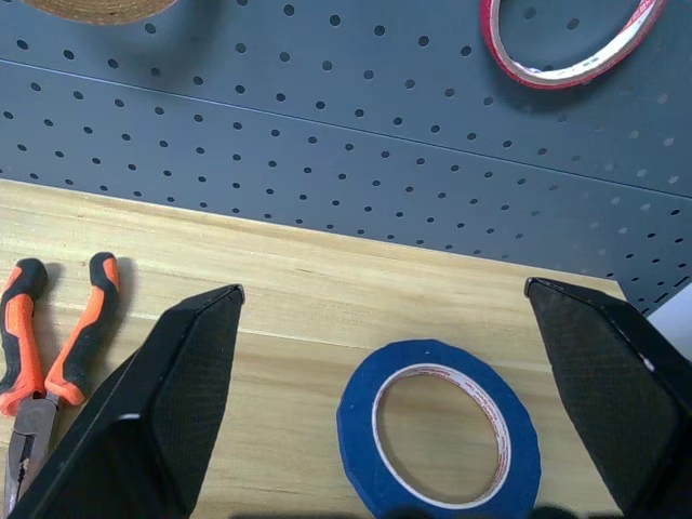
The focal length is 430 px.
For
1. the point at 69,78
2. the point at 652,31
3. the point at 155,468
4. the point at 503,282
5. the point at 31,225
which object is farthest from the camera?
the point at 503,282

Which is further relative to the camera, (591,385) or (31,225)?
(31,225)

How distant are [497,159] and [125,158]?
24.8cm

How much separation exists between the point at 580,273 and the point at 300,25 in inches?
11.63

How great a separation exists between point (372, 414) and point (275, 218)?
16.3cm

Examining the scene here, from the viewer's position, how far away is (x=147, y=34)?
22.5cm

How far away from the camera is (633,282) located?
1.209ft

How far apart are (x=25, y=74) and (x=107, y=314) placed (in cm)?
14.9

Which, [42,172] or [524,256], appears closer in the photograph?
[42,172]

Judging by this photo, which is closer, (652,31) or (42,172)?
(652,31)

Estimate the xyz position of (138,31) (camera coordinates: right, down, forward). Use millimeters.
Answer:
(-109, -124, 225)

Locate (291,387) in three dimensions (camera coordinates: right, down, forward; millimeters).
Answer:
(-28, 71, 239)

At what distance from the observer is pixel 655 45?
221 millimetres

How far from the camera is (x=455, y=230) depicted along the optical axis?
0.325 m

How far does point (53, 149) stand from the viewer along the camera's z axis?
0.281m

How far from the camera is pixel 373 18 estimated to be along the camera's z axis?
216 mm

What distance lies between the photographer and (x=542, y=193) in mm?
296

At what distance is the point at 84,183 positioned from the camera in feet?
0.987

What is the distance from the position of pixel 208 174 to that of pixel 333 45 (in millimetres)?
123

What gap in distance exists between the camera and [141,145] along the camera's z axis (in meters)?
0.276

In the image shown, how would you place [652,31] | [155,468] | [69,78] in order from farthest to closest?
[69,78] → [652,31] → [155,468]

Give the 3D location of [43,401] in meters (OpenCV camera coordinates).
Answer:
(-0.141, 0.066, 0.198)

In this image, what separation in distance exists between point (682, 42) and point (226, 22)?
0.239m
